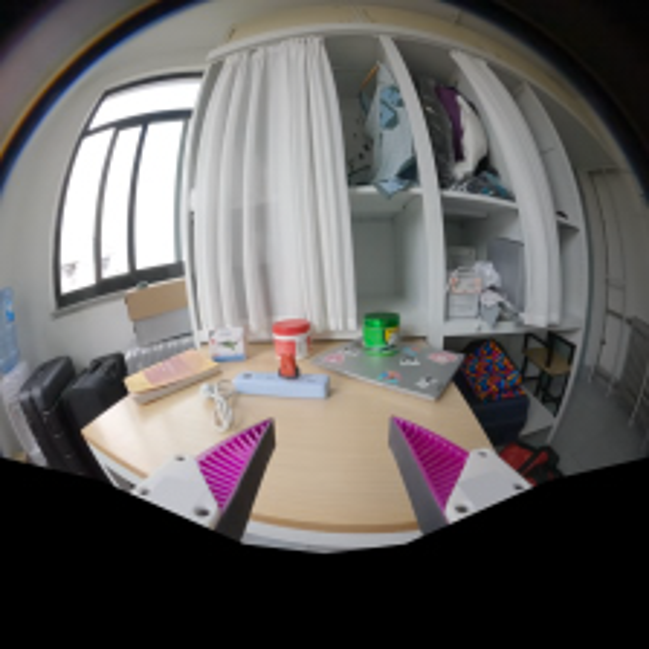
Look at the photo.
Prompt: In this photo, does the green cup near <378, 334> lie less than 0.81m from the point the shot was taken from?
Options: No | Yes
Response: Yes

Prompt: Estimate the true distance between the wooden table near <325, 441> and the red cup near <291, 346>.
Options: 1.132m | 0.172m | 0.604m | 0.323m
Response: 0.323m

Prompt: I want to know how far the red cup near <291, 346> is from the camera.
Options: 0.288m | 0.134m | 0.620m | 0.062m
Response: 0.620m

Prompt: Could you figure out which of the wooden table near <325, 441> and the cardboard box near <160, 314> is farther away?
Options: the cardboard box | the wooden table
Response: the cardboard box

